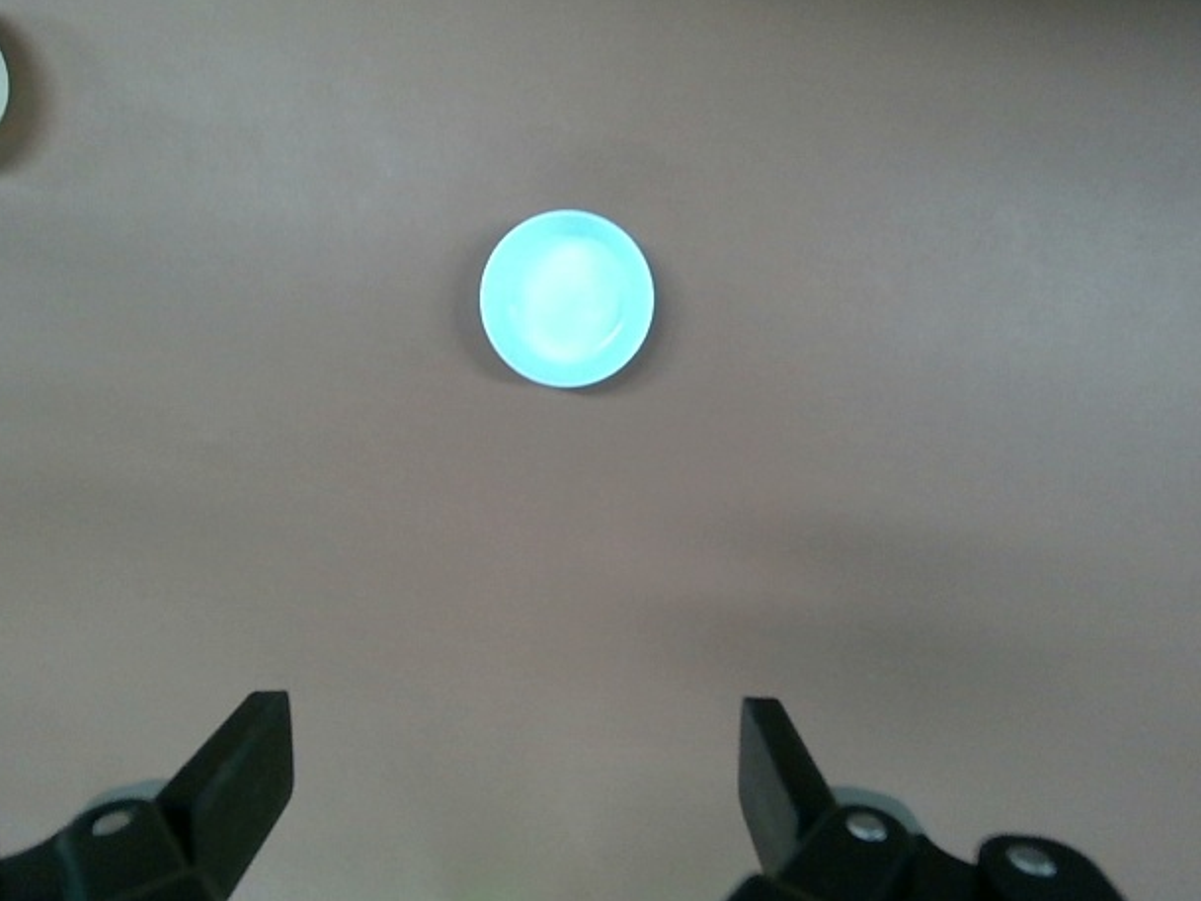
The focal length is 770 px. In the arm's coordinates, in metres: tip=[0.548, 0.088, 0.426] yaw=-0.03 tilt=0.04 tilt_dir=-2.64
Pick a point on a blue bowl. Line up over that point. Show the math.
Blue bowl: pixel (565, 299)
Going straight down, the gripper lands at: (572, 436)
Error right in the picture ≈ -0.004 m
Error up in the picture ≈ 0.104 m
Picture right, in the arm's axes = (cos(yaw), sin(yaw)) = (cos(-0.03), sin(-0.03)) = (1.000, -0.030)
Picture up, in the arm's axes = (-sin(yaw), cos(yaw)) = (0.030, 1.000)
Move = error right × picture right + error up × picture up = -0.004 × (1.000, -0.030) + 0.104 × (0.030, 1.000) = (-0.001, 0.104) m
New position = tip + move = (0.548, 0.088) + (-0.001, 0.104) = (0.547, 0.192) m
Length of the move = √((-0.001)² + 0.104²) = 0.104 m
Lined up before moving (within 0.02 m)? 0.104 ≥ 0.02, so no
